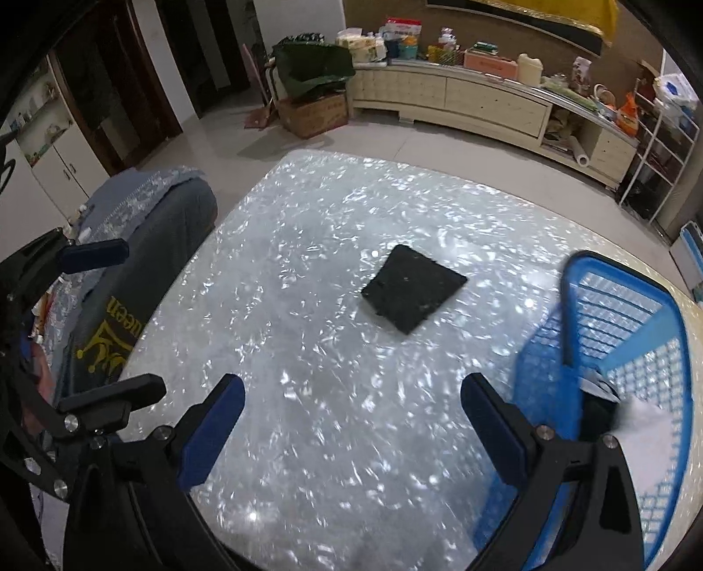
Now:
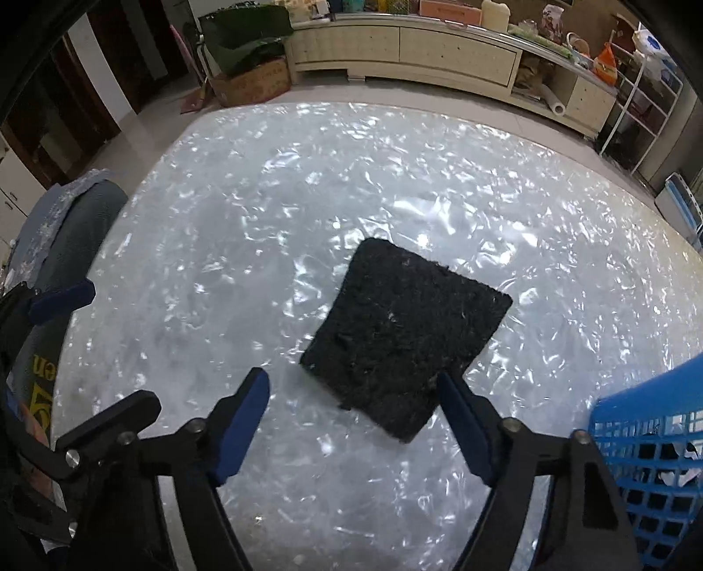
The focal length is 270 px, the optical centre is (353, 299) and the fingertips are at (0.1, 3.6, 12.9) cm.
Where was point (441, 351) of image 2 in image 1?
[428, 295]
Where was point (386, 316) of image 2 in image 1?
[404, 278]
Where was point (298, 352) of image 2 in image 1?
[359, 291]
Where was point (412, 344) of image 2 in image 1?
[414, 290]
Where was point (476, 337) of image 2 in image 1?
[445, 292]
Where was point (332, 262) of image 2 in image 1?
[380, 254]
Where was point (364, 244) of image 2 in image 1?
[397, 247]
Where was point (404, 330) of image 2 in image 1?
[411, 284]
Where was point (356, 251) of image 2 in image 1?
[392, 250]
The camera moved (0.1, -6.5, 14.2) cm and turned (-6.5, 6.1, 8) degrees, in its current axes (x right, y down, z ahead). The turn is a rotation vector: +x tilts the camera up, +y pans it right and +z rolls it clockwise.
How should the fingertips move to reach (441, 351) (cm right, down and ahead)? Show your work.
Same point in image 1: (428, 295)
Lens distortion: small
Corrected for the turn = (428, 295) rotated by (6.5, -6.1, -8) degrees = (395, 256)
Disparity in y = 256 - 351 = -95 px
Pixels from centre = 256 - 299 = -43 px
Depth = (focal length * move down - pixels from centre * move ahead) / disparity = (270 * (-6.5) - (-43) * 14.2) / (-95) = (-1755 - (-610.6)) / (-95) = -1144.4 / (-95) = 12.0 cm
Right of the camera ≈ 4.2 cm
Down from the camera ≈ 2.5 cm
From the fingertips = (right, down, depth) - fingertips = (4.2, 2.5, 12.0) - (0.1, 3.6, 12.9) = (4.1, -1.1, -0.9) cm
If I closed now, would that point be between the fingertips? maybe
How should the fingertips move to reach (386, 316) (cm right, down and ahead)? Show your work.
Same point in image 1: (404, 278)
Lens distortion: small
Corrected for the turn = (404, 278) rotated by (6.5, -6.1, -8) degrees = (370, 242)
Disparity in y = 242 - 316 = -74 px
Pixels from centre = 242 - 299 = -57 px
Depth = (focal length * move down - pixels from centre * move ahead) / disparity = (270 * (-6.5) - (-57) * 14.2) / (-74) = (-1755 - (-809.4)) / (-74) = -945.6 / (-74) = 12.8 cm
Right of the camera = (x - centre x) * depth / focal length = (386 - 353) * 12.8 / 270 = 1.6 cm
Down from the camera = (y - centre y) * depth / focal length = (316 - 299) * 12.8 / 270 = 0.8 cm
From the fingertips = (right, down, depth) - fingertips = (1.6, 0.8, 12.8) - (0.1, 3.6, 12.9) = (1.5, -2.8, -0.1) cm
If I closed now, would that point be between the fingertips? no
